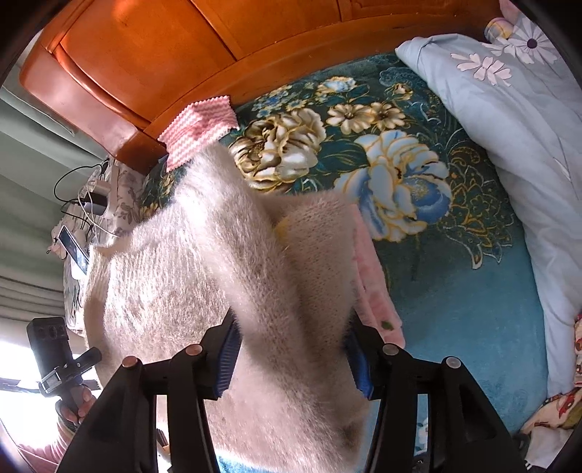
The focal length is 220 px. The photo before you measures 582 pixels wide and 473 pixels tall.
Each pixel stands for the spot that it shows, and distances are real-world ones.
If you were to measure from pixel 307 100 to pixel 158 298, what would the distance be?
44.4cm

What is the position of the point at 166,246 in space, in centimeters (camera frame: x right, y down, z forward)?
(-9.8, -0.3, 15.8)

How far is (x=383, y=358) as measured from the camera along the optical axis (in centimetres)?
7.3

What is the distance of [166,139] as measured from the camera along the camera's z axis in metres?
0.461

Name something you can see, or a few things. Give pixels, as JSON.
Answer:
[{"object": "sweater", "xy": [218, 291]}, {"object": "light blue quilt", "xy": [509, 127]}]

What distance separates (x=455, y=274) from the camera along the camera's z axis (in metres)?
0.244

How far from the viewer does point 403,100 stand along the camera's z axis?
0.314 m

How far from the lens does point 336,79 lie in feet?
1.233

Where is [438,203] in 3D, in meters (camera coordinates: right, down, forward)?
(0.216, -0.069, 0.270)

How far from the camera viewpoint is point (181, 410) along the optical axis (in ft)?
0.151

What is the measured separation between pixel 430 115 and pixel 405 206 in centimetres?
20.3

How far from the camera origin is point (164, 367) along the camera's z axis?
0.068m

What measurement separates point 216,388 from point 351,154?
36.0 cm

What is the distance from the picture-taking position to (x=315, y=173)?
1.140 ft

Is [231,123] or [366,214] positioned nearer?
[366,214]

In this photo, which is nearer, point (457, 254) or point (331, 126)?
point (457, 254)

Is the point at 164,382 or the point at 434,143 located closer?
the point at 164,382

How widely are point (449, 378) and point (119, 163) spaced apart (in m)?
0.762
